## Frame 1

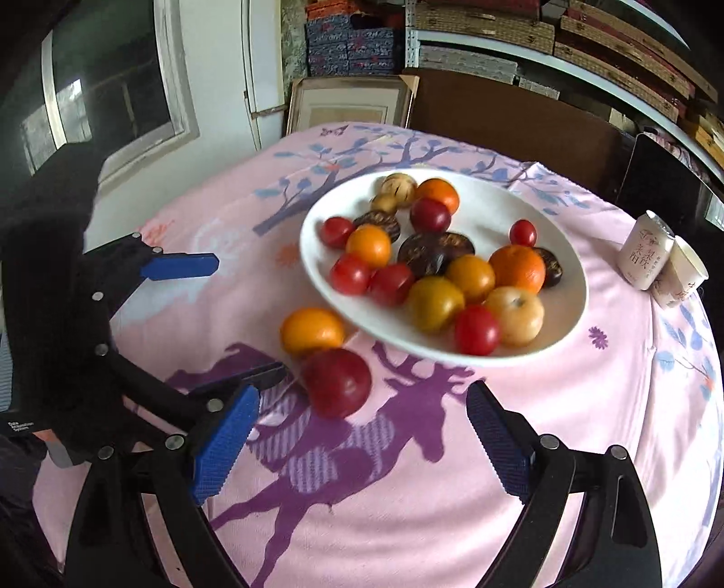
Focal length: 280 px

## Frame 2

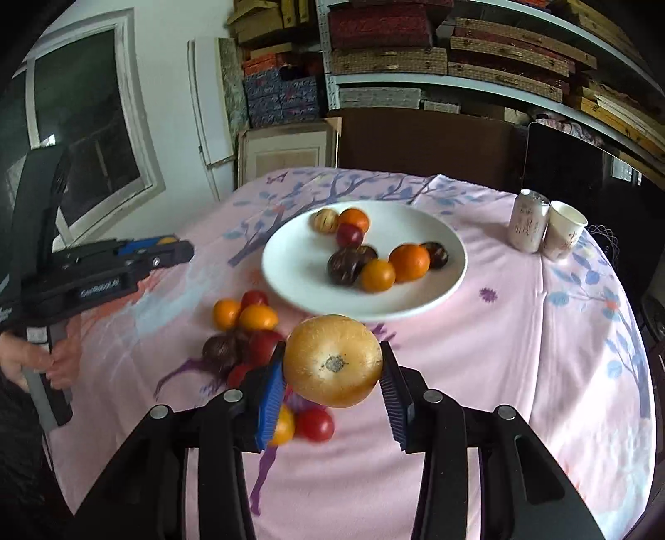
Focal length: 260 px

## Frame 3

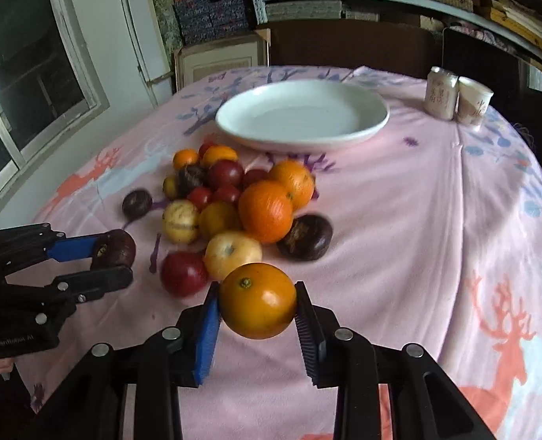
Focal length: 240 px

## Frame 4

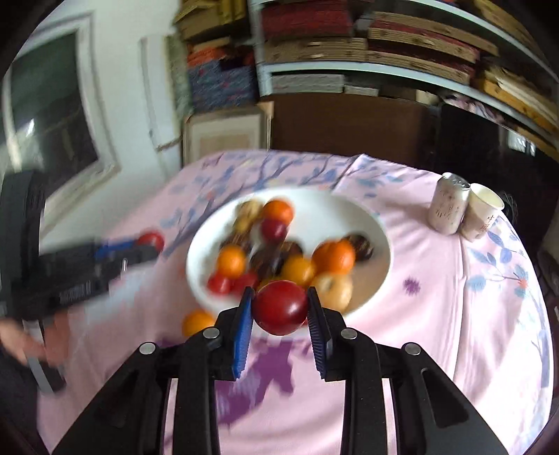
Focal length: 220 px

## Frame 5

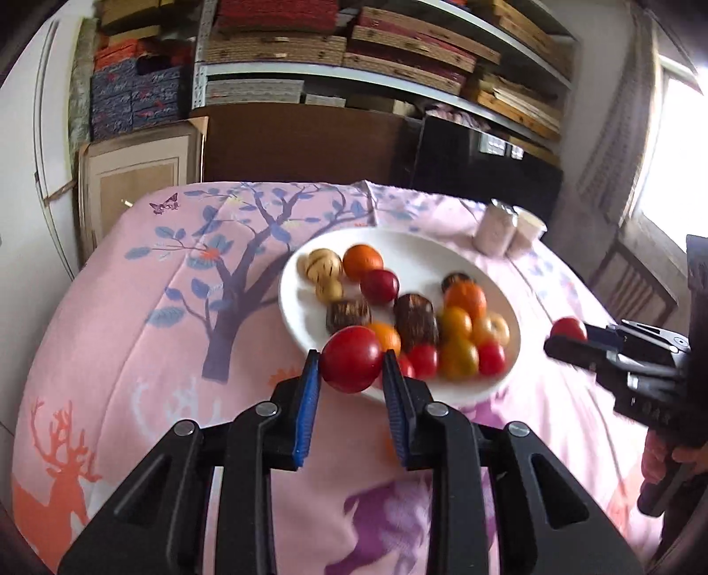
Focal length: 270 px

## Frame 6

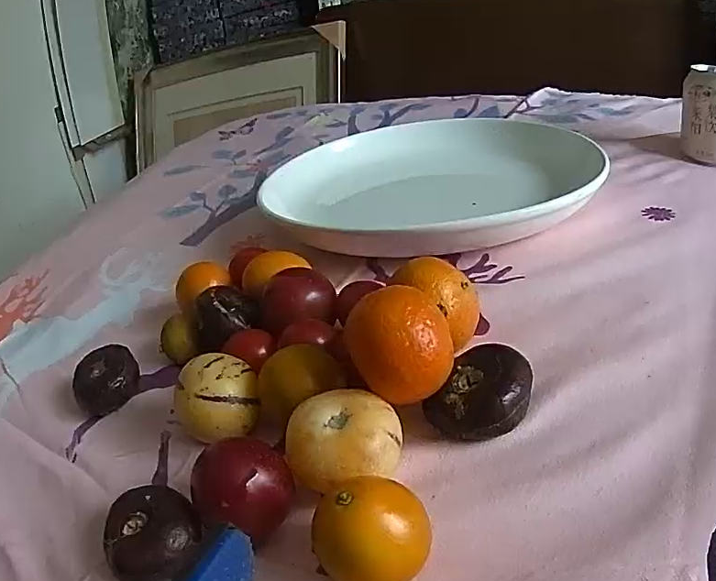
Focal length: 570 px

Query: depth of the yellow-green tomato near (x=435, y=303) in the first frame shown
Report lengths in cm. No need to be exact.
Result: 16 centimetres.
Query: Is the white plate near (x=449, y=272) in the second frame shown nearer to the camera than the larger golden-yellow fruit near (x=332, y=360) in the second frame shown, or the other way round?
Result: The larger golden-yellow fruit.
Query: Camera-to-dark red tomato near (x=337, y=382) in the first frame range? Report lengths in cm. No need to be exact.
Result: 14 centimetres.
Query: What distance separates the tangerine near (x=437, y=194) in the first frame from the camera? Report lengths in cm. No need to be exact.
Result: 24 centimetres.
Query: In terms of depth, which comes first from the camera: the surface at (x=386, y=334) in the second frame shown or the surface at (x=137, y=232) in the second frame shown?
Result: The surface at (x=386, y=334) in the second frame shown.
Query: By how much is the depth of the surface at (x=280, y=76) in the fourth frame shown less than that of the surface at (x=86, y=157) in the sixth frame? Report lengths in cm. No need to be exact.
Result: 51 centimetres.
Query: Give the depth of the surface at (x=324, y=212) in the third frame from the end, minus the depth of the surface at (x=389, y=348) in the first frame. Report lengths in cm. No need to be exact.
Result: 14 centimetres.
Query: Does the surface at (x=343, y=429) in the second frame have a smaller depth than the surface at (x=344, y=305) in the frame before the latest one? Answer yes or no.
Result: Yes.
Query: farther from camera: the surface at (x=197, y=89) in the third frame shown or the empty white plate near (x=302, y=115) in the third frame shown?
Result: The surface at (x=197, y=89) in the third frame shown.
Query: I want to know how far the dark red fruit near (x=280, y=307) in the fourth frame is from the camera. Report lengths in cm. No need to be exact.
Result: 10 centimetres.
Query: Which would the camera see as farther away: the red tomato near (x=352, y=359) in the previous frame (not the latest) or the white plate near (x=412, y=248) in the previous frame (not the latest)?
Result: The white plate.
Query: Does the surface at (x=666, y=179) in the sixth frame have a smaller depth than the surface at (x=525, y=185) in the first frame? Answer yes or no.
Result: No.
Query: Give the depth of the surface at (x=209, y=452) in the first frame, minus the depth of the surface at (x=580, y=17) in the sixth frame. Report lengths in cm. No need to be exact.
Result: -100 centimetres.
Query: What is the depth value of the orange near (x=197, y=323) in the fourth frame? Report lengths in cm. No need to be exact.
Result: 18 centimetres.
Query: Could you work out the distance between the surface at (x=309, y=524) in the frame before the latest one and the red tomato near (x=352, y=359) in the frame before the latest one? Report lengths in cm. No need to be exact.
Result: 12 centimetres.
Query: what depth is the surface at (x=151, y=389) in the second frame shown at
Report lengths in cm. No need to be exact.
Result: 21 centimetres.
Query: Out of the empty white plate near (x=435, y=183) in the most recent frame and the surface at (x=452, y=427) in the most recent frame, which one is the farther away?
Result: The empty white plate near (x=435, y=183) in the most recent frame.
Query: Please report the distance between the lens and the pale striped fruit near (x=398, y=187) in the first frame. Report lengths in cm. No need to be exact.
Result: 26 centimetres.
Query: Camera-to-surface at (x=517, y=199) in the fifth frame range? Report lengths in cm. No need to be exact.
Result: 115 centimetres.
